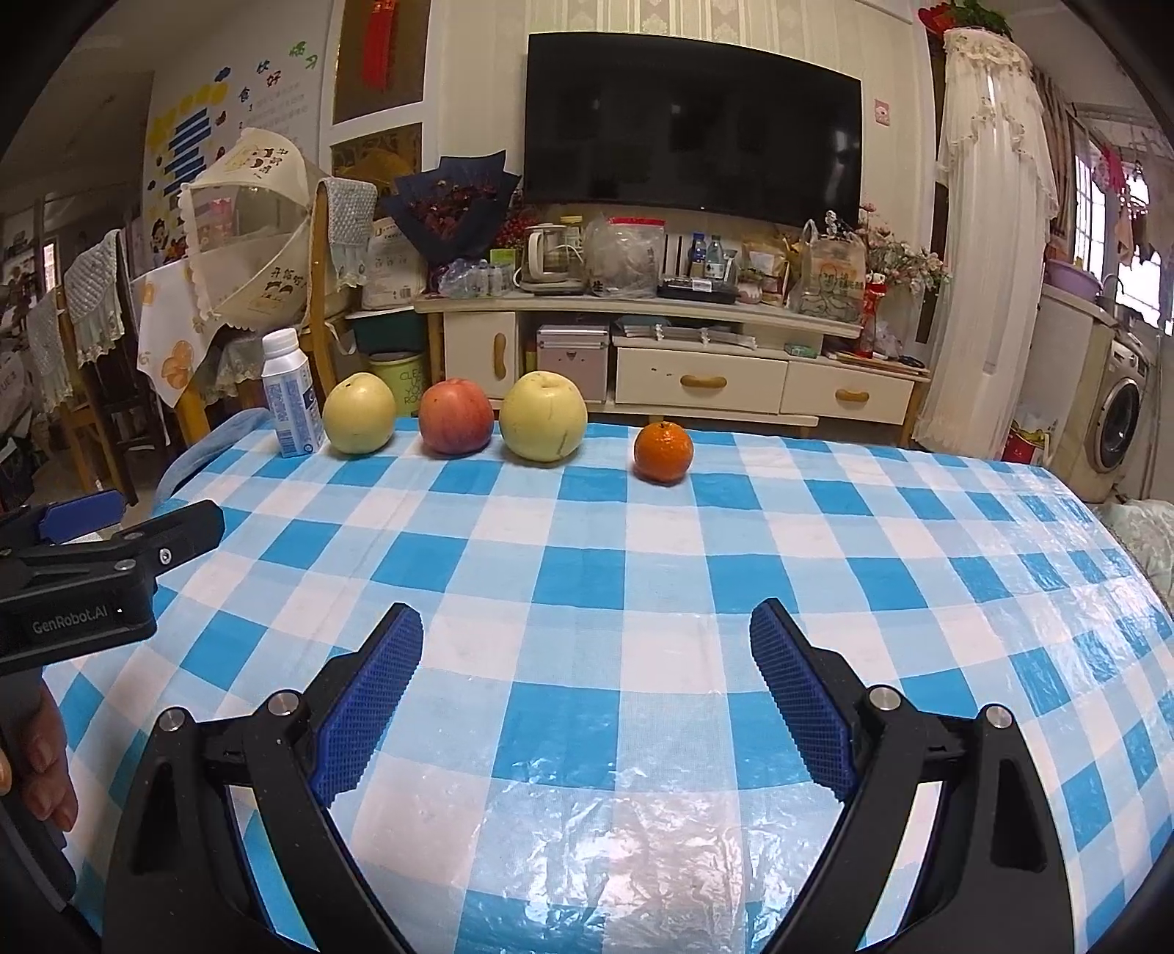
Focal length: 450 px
the small orange located at (662, 452) breadth ... 5.0cm
the white bottle located at (287, 379) depth from viewpoint ... 37.8cm
depth to the small orange located at (662, 452) ... 37.5cm
the small orange located at (662, 452) to the red apple located at (454, 409) straight line ... 19.0cm
